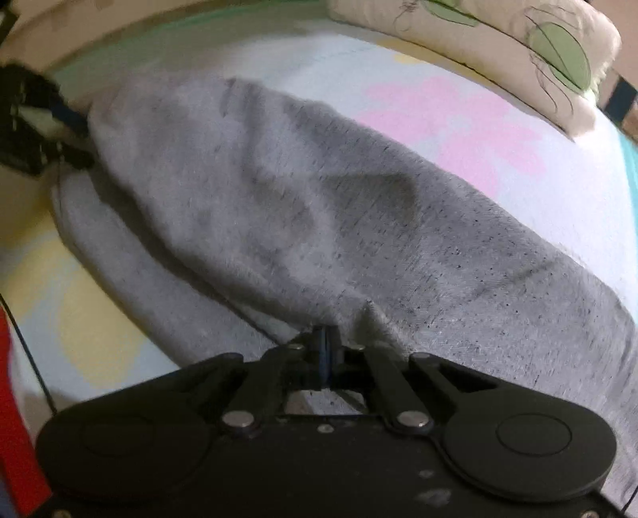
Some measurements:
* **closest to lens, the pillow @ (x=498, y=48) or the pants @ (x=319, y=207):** pants
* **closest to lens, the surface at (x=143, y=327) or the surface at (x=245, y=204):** surface at (x=143, y=327)
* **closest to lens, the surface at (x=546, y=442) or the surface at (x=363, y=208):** surface at (x=546, y=442)
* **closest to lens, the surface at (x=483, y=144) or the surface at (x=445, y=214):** surface at (x=445, y=214)
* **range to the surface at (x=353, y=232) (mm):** 187
